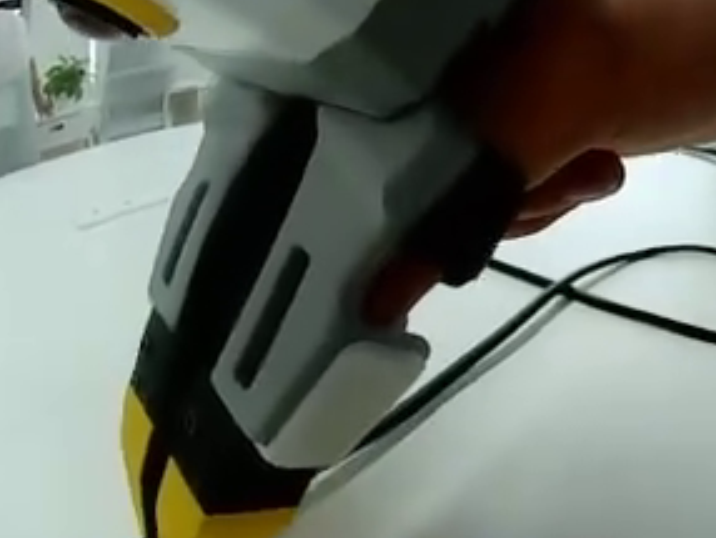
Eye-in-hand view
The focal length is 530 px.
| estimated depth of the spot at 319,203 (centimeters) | 8 |
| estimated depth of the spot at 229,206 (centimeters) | 11 |
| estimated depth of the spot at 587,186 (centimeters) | 11 |
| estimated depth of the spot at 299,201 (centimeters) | 9 |
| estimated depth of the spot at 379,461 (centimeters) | 18 |
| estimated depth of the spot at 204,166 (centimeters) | 12 |
